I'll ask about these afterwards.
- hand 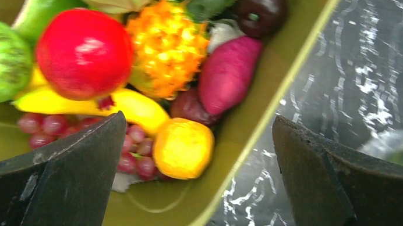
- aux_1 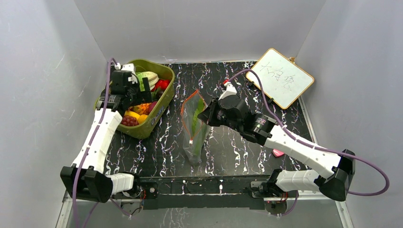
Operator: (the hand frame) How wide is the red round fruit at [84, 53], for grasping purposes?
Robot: Maybe 68 mm.
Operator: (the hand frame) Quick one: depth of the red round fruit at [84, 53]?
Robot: Roughly 172 mm.
